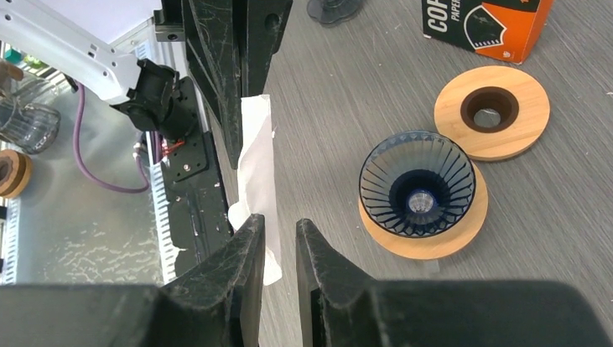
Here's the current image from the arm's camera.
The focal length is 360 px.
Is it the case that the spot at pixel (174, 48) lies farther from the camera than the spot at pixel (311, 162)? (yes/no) Yes
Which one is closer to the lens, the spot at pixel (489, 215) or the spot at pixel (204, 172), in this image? The spot at pixel (489, 215)
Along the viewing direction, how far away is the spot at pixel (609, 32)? About 17.6 inches
